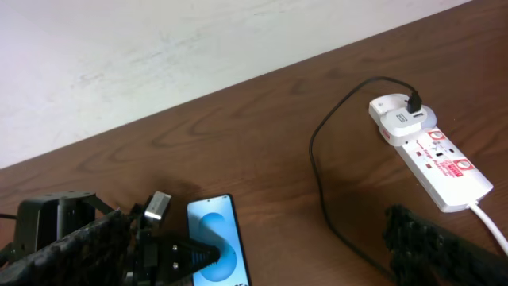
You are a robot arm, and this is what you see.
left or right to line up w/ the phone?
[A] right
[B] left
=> B
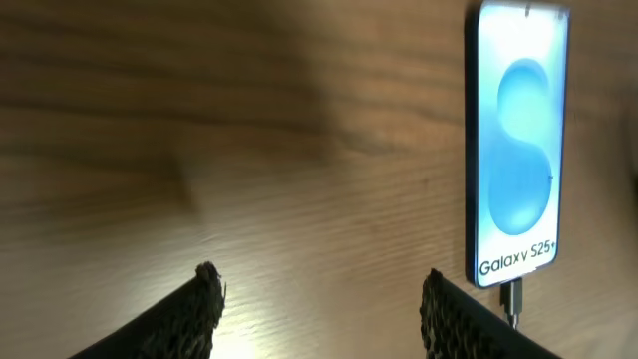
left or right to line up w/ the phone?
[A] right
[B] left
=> A
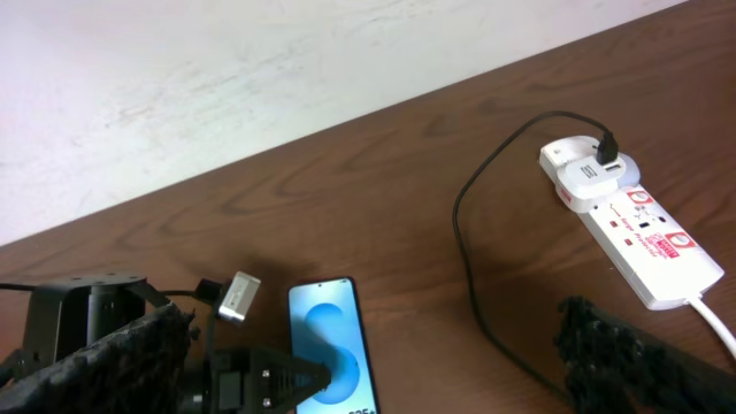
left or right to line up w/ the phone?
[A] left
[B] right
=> A
